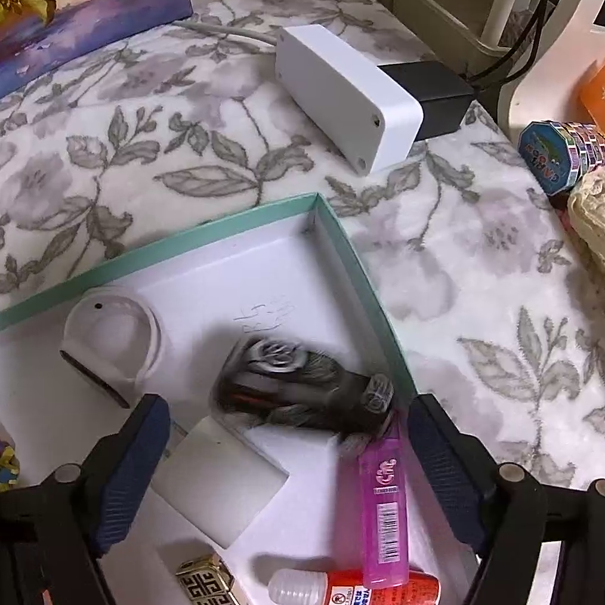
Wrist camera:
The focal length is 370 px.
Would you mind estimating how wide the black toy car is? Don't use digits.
thirty-three millimetres
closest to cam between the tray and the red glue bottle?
the red glue bottle
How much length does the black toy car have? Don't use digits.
seventy-one millimetres
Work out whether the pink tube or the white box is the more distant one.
the white box
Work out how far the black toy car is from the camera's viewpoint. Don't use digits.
one hundred thirty-eight millimetres
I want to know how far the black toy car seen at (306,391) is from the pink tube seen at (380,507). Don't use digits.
fifty-nine millimetres
